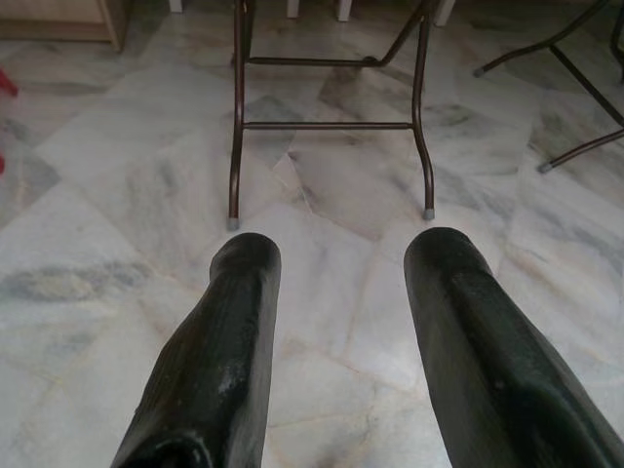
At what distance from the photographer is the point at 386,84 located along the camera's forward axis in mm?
1231

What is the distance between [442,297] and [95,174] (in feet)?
3.210

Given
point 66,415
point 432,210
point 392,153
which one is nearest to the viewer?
point 66,415

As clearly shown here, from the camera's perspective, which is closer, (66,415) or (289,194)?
(66,415)

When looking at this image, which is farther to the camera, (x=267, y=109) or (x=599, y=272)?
(x=267, y=109)

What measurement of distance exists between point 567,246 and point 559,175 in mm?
248

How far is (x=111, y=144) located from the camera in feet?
3.109

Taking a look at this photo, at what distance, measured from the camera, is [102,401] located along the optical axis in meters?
0.642

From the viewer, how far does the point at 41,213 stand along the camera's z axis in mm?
823

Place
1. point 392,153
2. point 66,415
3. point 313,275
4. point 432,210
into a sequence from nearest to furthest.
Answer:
point 66,415
point 313,275
point 432,210
point 392,153

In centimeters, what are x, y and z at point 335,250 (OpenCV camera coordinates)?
(4.7, 3.3, 86.0)

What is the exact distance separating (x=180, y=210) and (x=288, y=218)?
23.4 cm

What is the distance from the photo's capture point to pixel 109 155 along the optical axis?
0.928 m

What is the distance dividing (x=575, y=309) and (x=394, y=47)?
0.727 m

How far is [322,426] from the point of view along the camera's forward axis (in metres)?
0.662

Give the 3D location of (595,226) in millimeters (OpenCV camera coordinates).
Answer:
(718, -22, 1008)

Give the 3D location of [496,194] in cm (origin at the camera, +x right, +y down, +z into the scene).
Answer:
(47.2, -10.5, 102.4)

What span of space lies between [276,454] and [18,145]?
2.887 feet

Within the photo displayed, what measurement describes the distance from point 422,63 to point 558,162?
1.652 feet

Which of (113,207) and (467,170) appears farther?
(467,170)

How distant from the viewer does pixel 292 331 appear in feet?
2.446

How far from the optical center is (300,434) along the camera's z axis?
2.136 feet

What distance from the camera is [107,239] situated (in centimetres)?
80.6
